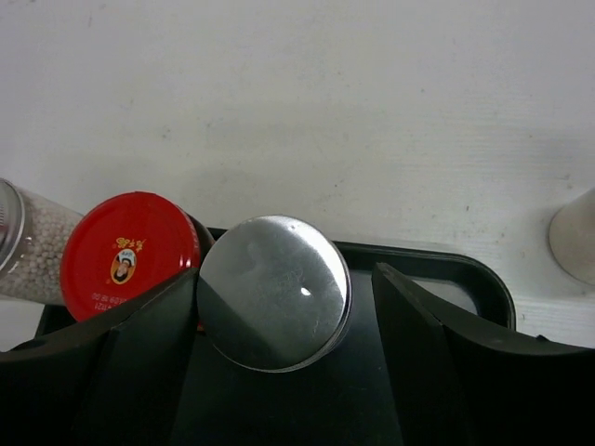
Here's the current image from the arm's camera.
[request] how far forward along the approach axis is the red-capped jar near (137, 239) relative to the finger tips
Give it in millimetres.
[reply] 20 millimetres
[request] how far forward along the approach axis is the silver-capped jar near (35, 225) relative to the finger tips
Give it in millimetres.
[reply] 36 millimetres
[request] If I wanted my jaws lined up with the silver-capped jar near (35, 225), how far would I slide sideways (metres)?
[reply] 0.126 metres left
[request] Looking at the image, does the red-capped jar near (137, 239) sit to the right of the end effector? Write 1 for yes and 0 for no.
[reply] 0
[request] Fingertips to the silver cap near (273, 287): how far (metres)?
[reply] 0.018 metres
